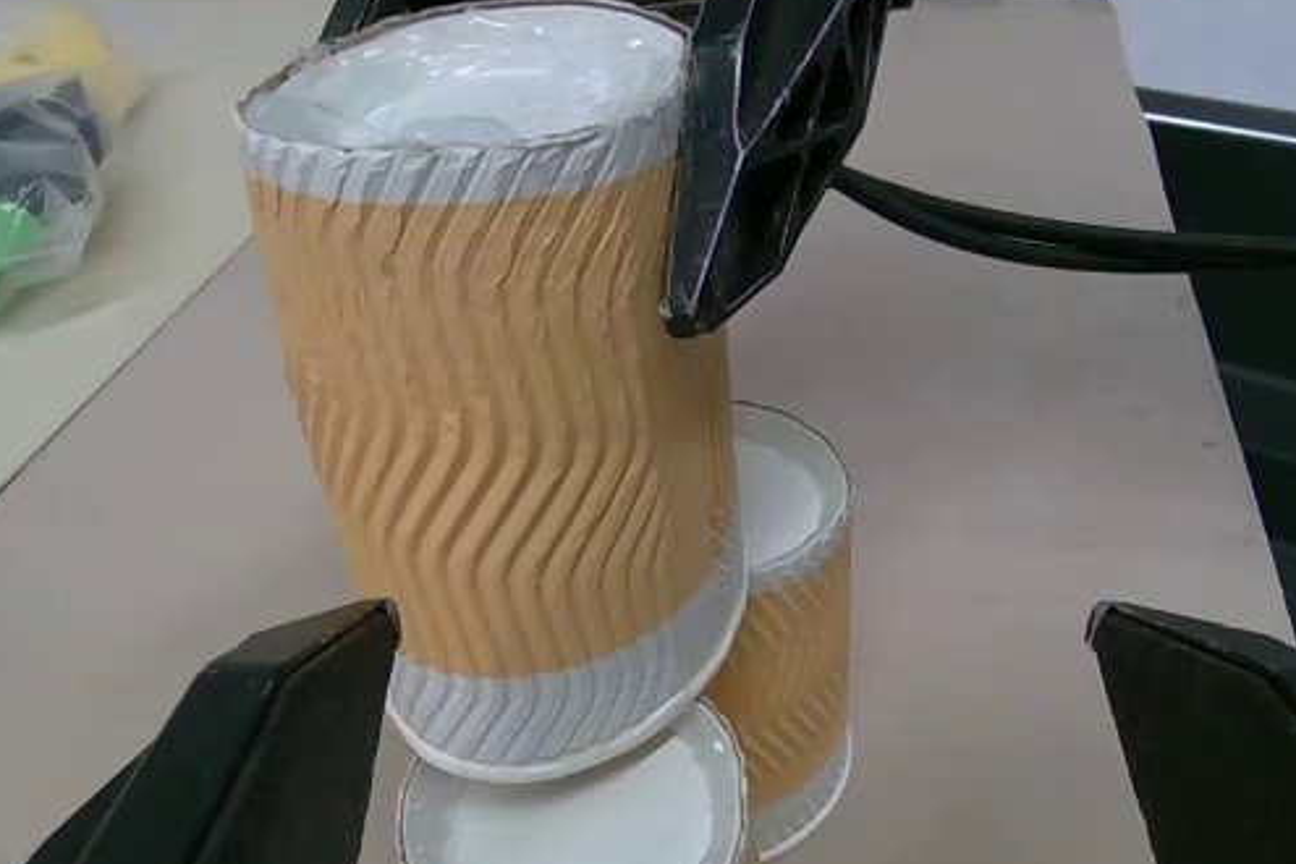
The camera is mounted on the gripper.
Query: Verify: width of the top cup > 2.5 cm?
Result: Yes.
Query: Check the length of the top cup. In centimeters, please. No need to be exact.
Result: Around 10 cm.
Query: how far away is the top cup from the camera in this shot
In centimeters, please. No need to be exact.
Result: Around 10 cm.
